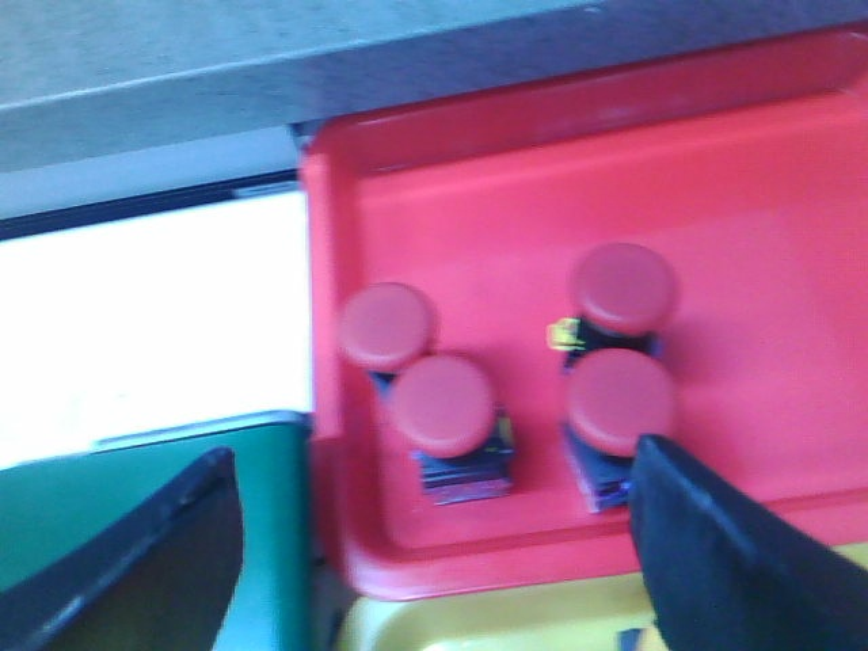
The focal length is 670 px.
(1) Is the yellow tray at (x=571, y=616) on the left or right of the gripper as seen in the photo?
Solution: Right, I think.
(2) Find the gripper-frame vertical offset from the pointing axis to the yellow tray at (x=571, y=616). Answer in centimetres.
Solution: Shift 12.9 cm down.
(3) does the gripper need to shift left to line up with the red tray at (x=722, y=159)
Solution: no
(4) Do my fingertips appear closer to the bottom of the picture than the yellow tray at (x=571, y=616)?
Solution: No.
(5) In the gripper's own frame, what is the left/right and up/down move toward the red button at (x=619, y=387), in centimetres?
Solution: It's 6.0 cm to the right and 3.3 cm down in the gripper's frame.
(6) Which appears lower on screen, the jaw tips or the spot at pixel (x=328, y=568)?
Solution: In the image, the spot at pixel (x=328, y=568) appears lower than the jaw tips.
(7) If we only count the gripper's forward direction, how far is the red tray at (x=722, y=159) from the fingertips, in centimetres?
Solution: About 27.5 cm, forward only.
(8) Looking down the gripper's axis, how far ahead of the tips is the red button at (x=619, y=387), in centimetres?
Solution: About 10.5 cm.
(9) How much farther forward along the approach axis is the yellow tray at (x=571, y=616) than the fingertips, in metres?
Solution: Still 0.103 m.
